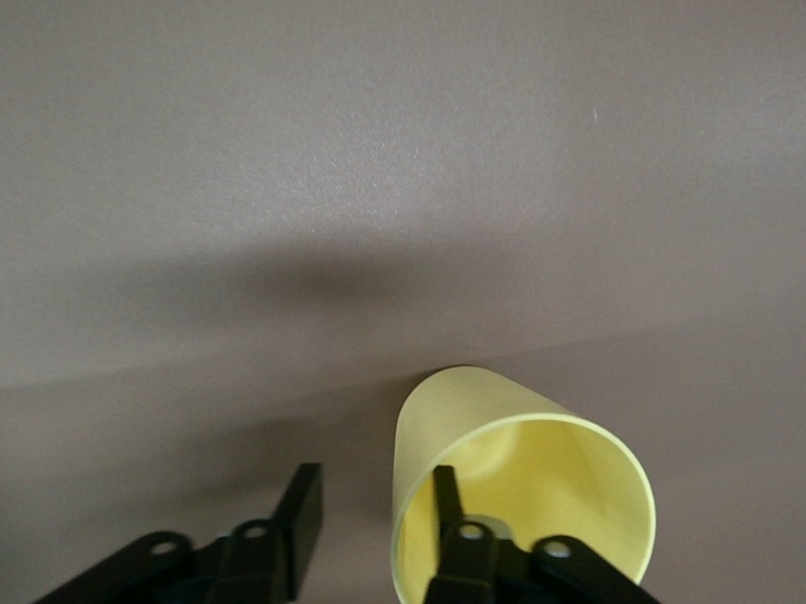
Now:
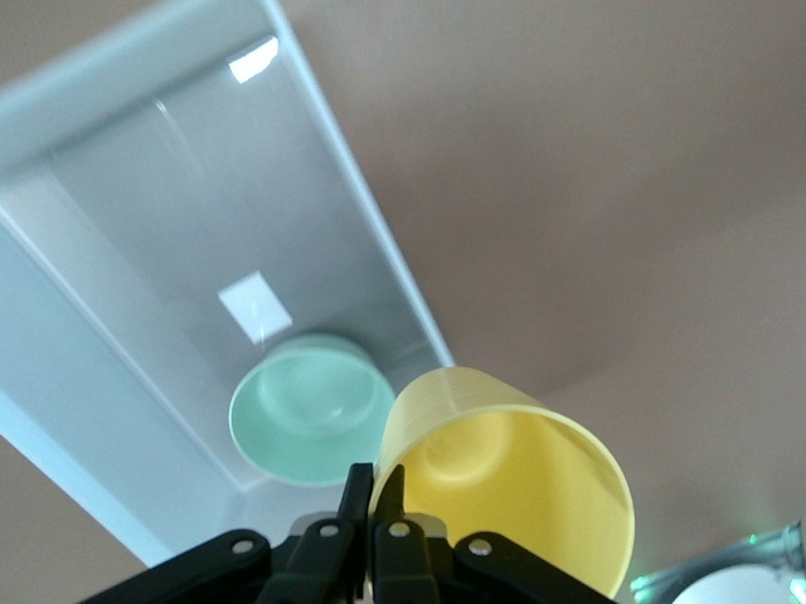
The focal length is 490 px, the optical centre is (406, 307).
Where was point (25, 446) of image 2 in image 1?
out of view
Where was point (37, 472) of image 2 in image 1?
out of view
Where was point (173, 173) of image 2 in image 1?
out of view
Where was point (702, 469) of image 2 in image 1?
out of view
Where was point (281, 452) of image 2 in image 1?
out of view
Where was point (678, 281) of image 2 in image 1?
out of view
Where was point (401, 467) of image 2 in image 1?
on the gripper
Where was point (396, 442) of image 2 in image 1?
moved
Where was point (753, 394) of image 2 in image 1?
out of view
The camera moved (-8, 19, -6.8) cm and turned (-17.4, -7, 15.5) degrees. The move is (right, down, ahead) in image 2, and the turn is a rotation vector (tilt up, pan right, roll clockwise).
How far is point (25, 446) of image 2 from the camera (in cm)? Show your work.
Same point in image 1: out of view, so can't triangulate
Estimated depth ≈ 27.4 cm
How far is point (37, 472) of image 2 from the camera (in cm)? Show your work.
Same point in image 1: out of view, so can't triangulate
Estimated depth ≈ 40.1 cm
